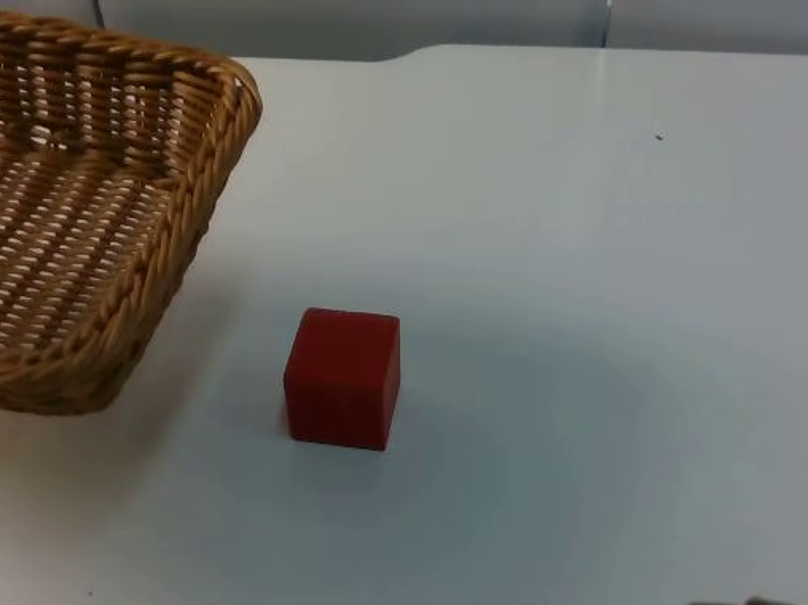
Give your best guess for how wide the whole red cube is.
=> Best guess: 6.0cm.
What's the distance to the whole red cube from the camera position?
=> It's 46.0cm away.
